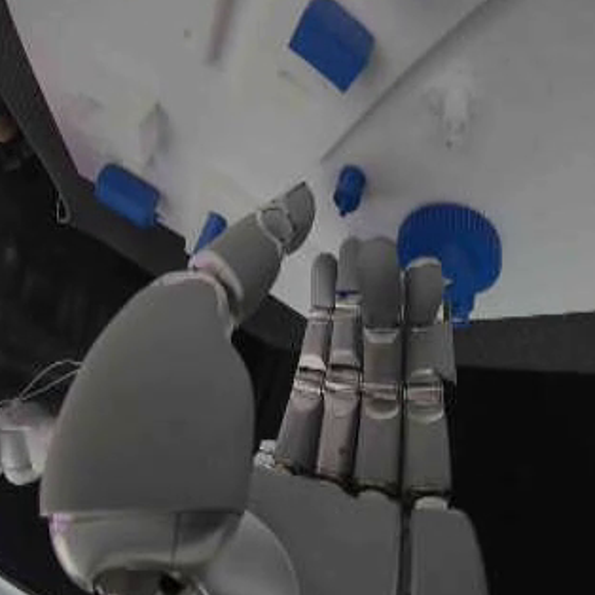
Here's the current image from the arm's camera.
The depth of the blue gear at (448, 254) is 4.8 inches.
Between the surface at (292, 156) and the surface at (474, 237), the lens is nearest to the surface at (474, 237).
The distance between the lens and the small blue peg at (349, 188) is 4.8 inches.
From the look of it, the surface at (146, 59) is 3.9 inches from the camera.
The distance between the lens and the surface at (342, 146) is 4.6 inches.
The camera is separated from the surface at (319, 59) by 2.5 inches.
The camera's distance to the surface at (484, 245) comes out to 4.3 inches.
